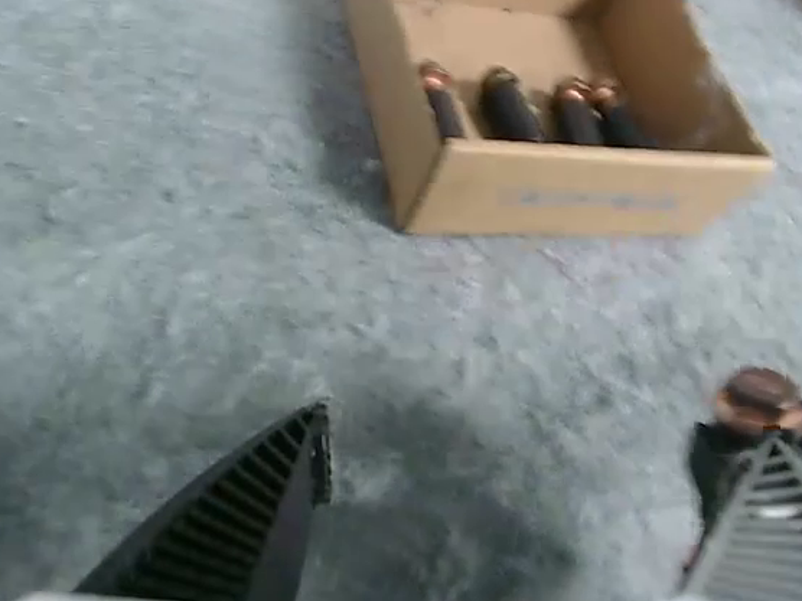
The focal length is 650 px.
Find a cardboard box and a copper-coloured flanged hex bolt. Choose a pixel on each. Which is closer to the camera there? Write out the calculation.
Cardboard box: at (551, 25), depth ≈ 36.8 cm
Copper-coloured flanged hex bolt: at (760, 401), depth ≈ 14.6 cm
Compare the depths: 14.6 < 36.8
Closer to the camera: copper-coloured flanged hex bolt
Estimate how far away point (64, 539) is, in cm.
18.5
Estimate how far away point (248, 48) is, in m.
0.302
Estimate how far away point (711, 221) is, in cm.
30.2
